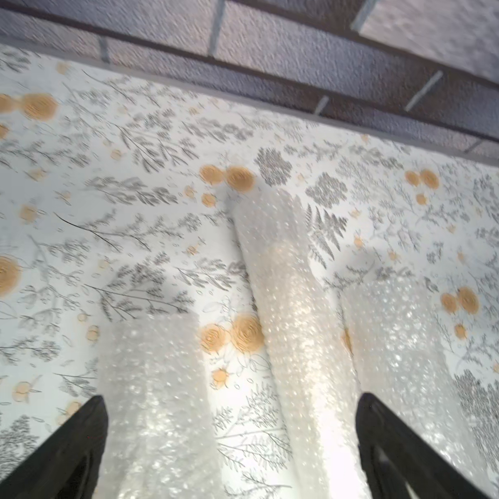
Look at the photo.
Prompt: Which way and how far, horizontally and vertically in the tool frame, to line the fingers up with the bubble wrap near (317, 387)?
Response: 0.081 m to the right and 0.133 m down.

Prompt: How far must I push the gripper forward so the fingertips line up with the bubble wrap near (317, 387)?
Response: 0.111 m.

